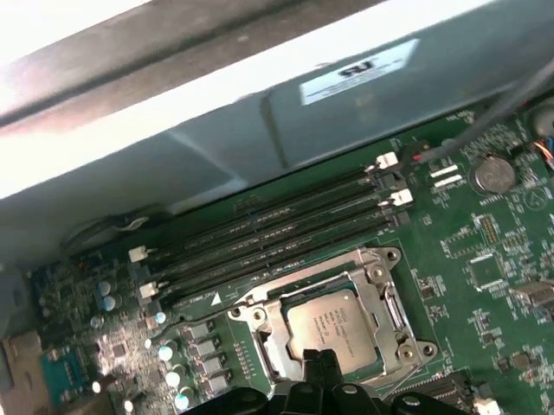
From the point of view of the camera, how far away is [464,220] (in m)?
0.19

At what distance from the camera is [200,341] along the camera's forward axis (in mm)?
189

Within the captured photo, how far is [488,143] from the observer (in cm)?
18.2

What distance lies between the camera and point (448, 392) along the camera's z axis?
17.8 cm

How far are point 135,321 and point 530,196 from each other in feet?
0.75

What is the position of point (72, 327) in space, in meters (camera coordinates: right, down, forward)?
(-0.118, 0.066, 0.196)

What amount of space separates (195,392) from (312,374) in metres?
0.09

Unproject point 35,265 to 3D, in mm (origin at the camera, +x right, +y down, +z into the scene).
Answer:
(-133, 29, 186)

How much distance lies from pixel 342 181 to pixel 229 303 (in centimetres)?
9.2

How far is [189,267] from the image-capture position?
192mm

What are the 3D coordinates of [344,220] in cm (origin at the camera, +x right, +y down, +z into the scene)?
(3.7, 0.5, 18.8)

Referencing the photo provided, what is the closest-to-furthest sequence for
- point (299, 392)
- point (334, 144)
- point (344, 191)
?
point (299, 392) → point (334, 144) → point (344, 191)

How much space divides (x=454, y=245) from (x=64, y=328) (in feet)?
0.74

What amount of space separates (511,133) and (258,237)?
5.75 inches

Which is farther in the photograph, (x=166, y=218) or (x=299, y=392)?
(x=166, y=218)

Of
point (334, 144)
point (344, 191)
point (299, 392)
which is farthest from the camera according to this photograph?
point (344, 191)

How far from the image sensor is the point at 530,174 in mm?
179

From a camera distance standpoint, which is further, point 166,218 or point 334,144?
point 166,218

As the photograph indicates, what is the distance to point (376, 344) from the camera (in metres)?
0.18

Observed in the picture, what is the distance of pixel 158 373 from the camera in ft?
0.63

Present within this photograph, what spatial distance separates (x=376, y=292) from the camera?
0.18 m
